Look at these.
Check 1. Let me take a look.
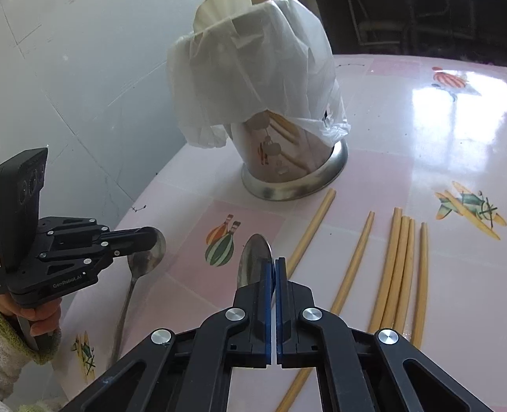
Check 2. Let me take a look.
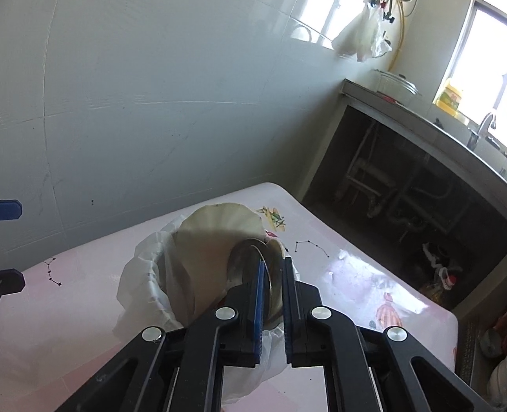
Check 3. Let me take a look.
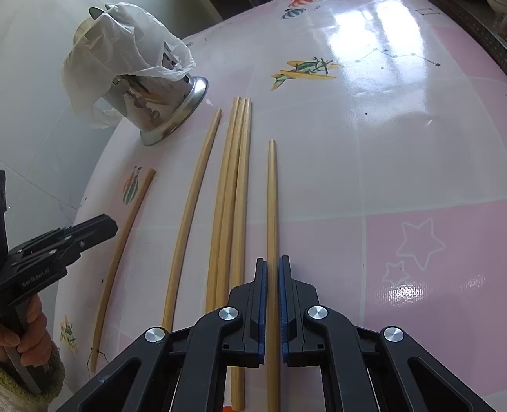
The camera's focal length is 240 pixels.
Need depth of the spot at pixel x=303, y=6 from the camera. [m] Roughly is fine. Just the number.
0.29
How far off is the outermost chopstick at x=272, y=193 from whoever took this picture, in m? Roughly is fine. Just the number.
0.15
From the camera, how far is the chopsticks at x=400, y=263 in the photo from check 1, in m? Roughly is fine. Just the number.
0.14
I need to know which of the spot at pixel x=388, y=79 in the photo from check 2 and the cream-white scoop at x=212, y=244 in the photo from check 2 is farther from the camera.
spot at pixel x=388, y=79 in the photo from check 2
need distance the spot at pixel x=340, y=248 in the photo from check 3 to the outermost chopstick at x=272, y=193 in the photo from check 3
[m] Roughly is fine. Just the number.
0.06
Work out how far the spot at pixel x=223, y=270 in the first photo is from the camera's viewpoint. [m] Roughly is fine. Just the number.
0.21
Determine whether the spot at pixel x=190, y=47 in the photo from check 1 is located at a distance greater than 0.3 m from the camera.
no
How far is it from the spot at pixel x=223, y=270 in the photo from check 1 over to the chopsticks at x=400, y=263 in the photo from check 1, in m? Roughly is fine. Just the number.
0.14
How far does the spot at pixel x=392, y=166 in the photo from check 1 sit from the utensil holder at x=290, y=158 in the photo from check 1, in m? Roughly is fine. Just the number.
0.10
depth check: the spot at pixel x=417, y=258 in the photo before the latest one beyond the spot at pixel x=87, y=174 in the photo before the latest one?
yes
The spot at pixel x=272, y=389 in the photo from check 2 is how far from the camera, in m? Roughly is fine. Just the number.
0.22
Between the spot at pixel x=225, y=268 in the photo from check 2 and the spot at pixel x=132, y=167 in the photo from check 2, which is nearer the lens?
spot at pixel x=225, y=268 in the photo from check 2
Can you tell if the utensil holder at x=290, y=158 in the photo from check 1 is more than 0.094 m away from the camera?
yes
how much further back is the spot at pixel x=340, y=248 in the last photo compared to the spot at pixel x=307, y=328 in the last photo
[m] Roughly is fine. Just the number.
0.04
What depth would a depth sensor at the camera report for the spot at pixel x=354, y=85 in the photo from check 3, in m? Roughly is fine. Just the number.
0.16
